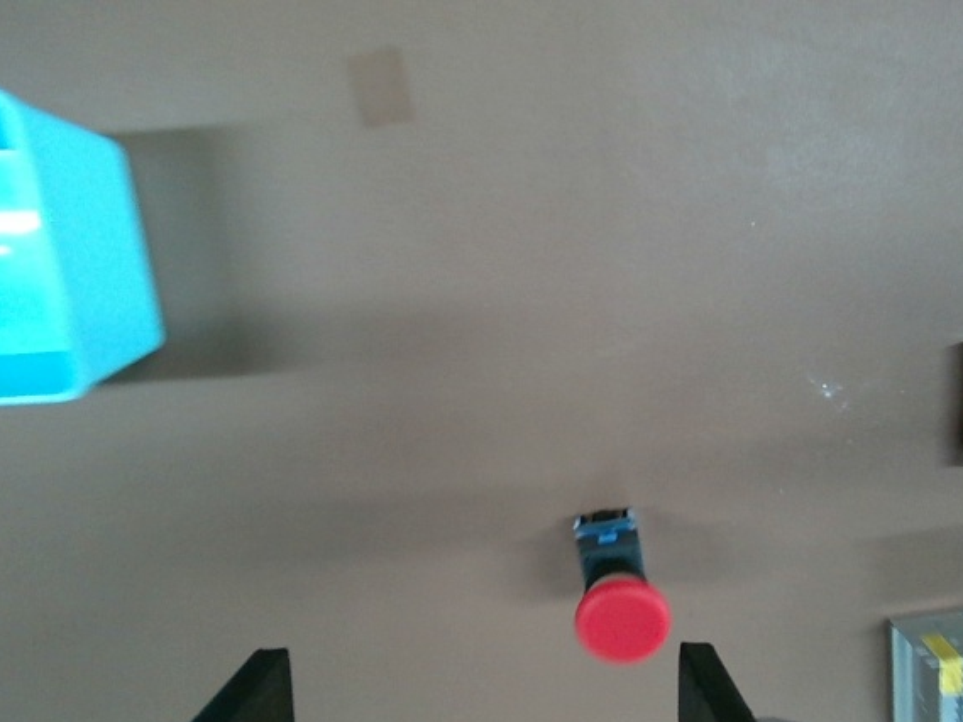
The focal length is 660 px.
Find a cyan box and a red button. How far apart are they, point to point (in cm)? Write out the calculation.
Cyan box: pixel (71, 308), depth ≈ 24.0 cm
Red button: pixel (623, 616), depth ≈ 26.4 cm
Difference across the image ≈ 23.9 cm
Depth difference = 26.4 - 24.0 = 2.4 cm
Straight-line distance = √(difference across the image² + depth difference²) = √(23.9² + 2.4²) = 24.0 cm
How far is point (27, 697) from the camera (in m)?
0.356
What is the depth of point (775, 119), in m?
0.281
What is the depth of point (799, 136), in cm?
28.3
